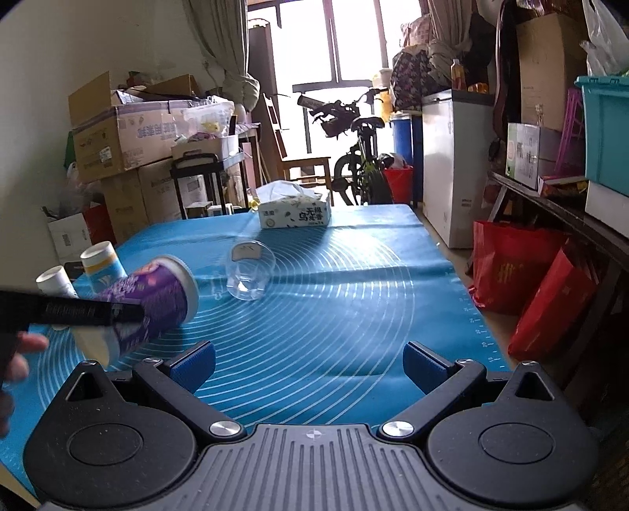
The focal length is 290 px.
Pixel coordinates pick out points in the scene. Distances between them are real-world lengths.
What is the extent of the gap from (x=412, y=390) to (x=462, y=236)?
1354 mm

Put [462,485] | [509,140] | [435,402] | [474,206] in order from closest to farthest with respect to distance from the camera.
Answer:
[462,485]
[435,402]
[509,140]
[474,206]

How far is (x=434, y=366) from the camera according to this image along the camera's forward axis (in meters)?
0.100

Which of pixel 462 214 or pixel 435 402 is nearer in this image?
pixel 435 402

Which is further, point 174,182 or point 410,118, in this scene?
point 410,118

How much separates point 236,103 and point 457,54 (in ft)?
4.662

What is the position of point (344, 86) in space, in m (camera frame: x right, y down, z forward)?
(0.295, -1.905, 2.498)

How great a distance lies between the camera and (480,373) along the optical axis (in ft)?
0.255

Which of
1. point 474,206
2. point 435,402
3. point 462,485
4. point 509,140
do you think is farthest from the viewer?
point 474,206

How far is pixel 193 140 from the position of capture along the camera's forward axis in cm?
84.1

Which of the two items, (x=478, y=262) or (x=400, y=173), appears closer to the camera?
(x=478, y=262)

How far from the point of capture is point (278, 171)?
1.928 metres

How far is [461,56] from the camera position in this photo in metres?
1.261

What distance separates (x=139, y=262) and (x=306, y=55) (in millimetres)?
2871

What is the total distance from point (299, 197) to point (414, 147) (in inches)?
65.26

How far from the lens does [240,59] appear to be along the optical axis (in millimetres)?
1439

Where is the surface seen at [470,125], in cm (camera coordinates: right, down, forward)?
(70.3, -68.0, 106.5)

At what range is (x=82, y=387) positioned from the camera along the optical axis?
6.3 centimetres

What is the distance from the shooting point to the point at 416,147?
179.3cm

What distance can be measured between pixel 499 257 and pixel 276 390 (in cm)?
92.0

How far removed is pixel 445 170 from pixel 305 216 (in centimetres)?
113.9

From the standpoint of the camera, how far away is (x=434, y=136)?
1.412m

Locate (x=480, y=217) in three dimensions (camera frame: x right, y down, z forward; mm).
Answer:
(807, -287, 1253)
